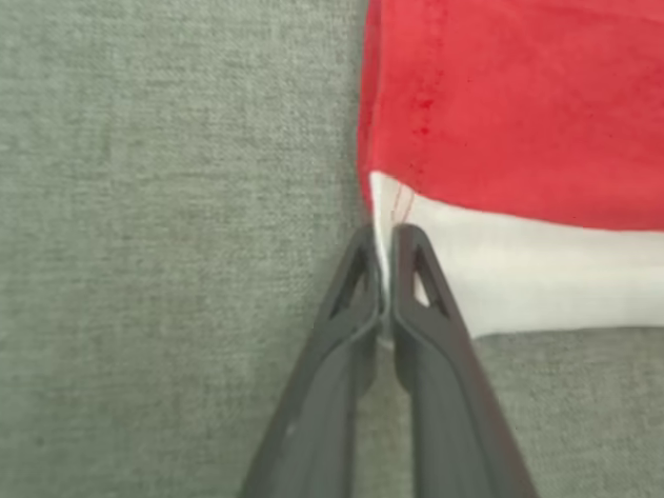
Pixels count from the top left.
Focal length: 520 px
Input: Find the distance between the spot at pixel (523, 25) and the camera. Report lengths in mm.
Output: 115 millimetres
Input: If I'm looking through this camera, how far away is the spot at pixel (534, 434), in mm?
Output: 102 millimetres
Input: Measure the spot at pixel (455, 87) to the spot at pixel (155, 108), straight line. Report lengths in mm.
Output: 62 millimetres
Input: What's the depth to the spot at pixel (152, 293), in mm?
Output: 93 millimetres
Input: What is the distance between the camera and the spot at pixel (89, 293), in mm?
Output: 91 millimetres
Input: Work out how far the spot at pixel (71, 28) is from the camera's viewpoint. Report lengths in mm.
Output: 98 millimetres
